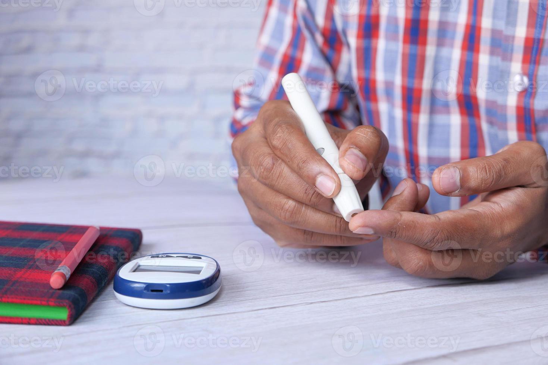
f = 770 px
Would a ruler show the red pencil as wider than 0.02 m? No
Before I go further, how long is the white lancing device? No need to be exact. 0.11 m
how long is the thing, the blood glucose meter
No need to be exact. 0.06 m
